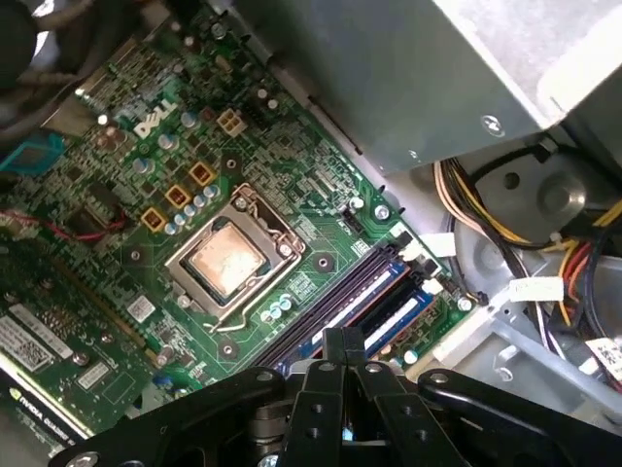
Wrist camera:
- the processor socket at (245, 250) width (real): 0.068 m.
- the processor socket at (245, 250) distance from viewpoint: 0.212 m.
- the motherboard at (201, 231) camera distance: 0.212 m.
